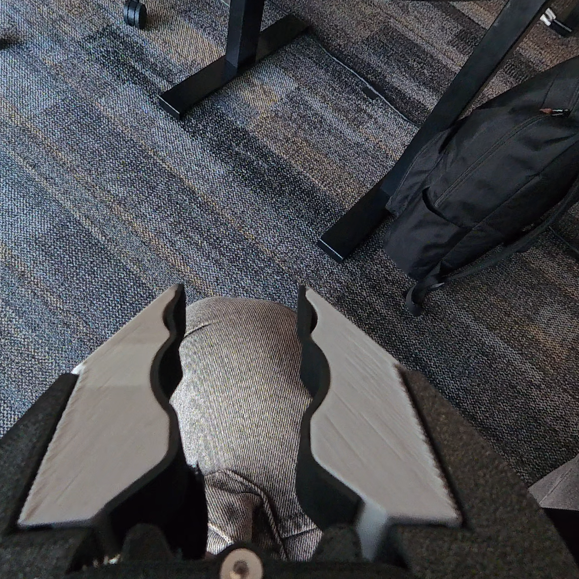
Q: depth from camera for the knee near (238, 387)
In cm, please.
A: 25.1
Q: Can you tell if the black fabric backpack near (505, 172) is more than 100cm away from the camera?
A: No.
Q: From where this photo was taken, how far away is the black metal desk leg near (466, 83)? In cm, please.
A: 78.1
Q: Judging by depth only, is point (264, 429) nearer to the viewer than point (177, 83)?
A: Yes.
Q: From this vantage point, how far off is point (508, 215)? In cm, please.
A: 77.0
